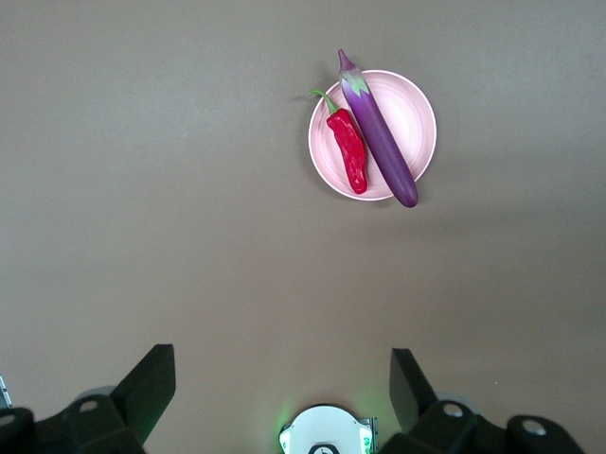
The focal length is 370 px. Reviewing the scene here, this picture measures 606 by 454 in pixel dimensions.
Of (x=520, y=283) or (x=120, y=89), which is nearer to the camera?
(x=120, y=89)

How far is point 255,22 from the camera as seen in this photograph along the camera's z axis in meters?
0.558

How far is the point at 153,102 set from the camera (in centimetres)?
59.3

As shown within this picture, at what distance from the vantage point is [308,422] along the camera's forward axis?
2.365 ft

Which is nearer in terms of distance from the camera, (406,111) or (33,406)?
(406,111)

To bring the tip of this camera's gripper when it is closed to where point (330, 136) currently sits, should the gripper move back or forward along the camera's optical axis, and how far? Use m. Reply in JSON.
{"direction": "forward", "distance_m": 0.425}

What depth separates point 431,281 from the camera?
656mm

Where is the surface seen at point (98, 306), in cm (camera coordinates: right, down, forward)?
(-39.4, 14.5, 69.4)

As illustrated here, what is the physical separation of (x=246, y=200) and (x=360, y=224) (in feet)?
0.655

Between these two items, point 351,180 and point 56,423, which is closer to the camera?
point 56,423

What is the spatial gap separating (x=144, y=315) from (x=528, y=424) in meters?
0.710

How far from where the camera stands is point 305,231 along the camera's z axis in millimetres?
641

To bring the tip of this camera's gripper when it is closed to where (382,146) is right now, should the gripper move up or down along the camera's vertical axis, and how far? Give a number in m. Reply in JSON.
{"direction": "up", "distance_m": 0.188}

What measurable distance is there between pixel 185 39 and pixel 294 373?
618 millimetres

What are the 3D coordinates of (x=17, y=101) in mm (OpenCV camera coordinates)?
(-475, -213, 600)

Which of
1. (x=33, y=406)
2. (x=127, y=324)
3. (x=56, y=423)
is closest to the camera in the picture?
(x=56, y=423)

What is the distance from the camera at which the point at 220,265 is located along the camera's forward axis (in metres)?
0.663

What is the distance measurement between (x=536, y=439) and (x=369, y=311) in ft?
1.953

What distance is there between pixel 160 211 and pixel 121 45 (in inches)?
10.57

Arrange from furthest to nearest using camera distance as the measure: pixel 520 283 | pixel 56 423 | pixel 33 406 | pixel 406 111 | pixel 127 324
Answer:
pixel 33 406 > pixel 127 324 > pixel 520 283 > pixel 406 111 > pixel 56 423

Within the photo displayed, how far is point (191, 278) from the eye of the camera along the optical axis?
26.44 inches

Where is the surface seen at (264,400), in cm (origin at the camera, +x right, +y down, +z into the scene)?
(-8.3, 34.1, 73.4)

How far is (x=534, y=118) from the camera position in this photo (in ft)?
1.894

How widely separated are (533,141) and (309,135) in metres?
0.362

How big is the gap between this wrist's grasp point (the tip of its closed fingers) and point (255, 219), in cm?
48.8

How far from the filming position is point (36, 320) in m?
0.706

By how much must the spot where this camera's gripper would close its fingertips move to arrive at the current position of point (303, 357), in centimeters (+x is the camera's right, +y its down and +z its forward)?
(0.6, 18.2, 54.1)
